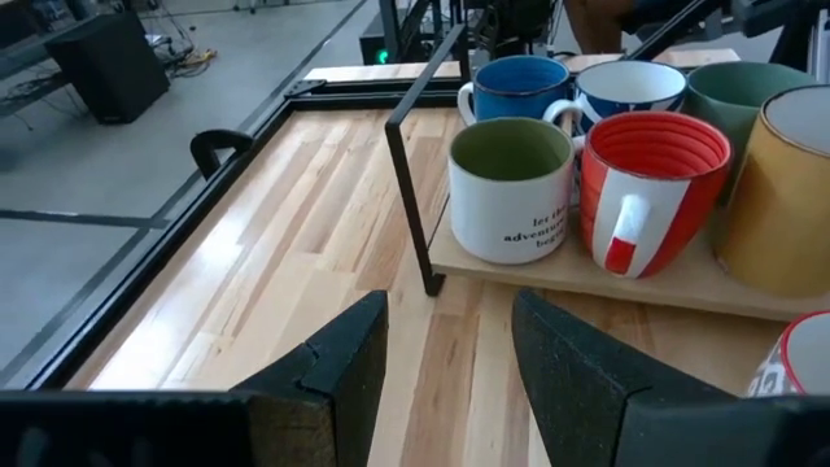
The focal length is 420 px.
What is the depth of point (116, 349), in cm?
39.9
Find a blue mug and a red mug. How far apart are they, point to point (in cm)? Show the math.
Blue mug: pixel (514, 73), depth: about 39.9 cm
Red mug: pixel (655, 155), depth: about 30.7 cm
Gap in the image plane: about 12.7 cm
Depth gap = 39.9 - 30.7 = 9.2 cm
Total distance = sqrt(gap in the image plane^2 + depth gap^2) = sqrt(12.7^2 + 9.2^2) = 15.7 cm
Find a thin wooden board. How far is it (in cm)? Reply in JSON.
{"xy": [693, 286], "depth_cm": 31.7}
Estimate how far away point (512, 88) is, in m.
0.40
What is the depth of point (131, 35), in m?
3.08
